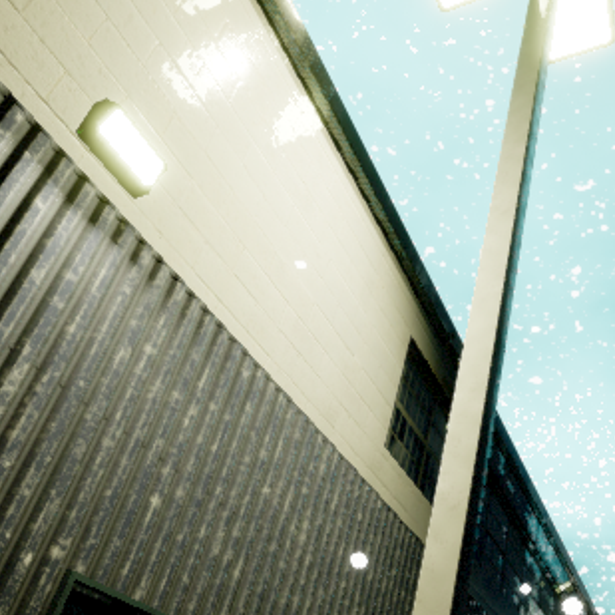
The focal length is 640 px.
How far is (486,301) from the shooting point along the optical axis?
3.65 meters

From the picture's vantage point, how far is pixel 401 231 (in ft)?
23.5

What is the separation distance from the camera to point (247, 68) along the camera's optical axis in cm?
537

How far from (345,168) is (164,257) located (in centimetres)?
280

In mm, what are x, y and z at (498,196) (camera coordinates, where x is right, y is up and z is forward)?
(1224, 673, 4198)

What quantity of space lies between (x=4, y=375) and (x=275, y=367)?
2.28 metres

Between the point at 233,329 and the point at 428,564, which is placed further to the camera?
the point at 233,329

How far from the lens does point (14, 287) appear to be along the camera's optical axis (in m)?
3.36

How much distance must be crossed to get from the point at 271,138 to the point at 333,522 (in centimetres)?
331

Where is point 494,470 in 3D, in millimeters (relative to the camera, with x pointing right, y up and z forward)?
(2959, -2591, 9622)

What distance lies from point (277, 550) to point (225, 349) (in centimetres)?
165

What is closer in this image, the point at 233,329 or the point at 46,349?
the point at 46,349

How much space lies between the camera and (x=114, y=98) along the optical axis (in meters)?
4.15

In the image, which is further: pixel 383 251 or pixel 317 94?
pixel 383 251

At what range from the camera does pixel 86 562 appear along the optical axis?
133 inches

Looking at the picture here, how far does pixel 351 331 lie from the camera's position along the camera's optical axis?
246 inches

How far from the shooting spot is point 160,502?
3.90 meters

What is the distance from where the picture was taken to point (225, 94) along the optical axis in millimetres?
5081

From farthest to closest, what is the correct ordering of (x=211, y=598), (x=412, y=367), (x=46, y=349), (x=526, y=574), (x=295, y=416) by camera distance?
1. (x=526, y=574)
2. (x=412, y=367)
3. (x=295, y=416)
4. (x=211, y=598)
5. (x=46, y=349)

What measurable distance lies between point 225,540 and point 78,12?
335 cm

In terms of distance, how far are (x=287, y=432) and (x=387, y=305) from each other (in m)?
2.36

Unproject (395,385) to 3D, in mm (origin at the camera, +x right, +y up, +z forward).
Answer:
(972, -886, 6939)

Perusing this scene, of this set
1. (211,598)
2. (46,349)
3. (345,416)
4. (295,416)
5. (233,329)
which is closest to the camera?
(46,349)
